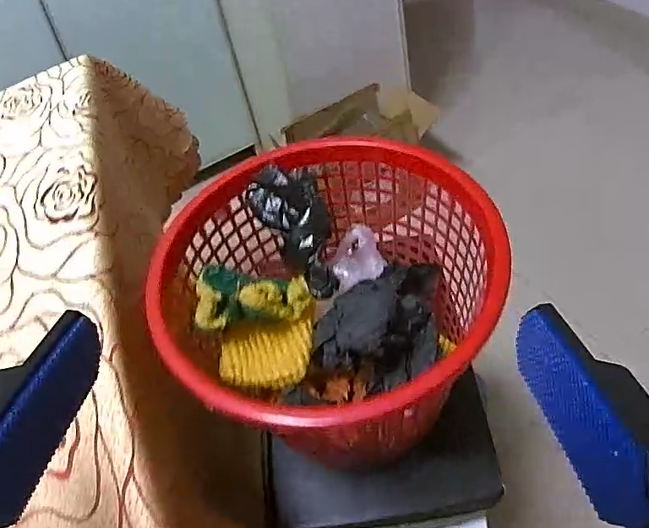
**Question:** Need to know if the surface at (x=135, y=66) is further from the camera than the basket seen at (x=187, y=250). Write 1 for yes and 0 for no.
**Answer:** 1

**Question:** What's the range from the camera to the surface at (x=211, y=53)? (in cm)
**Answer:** 117.1 cm

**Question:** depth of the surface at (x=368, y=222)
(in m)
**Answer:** 0.391 m

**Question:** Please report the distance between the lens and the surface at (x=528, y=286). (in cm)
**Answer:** 103.4 cm

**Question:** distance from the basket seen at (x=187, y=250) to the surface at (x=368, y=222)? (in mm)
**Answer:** 139 mm

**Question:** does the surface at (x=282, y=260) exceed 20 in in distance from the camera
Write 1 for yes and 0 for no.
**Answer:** 0

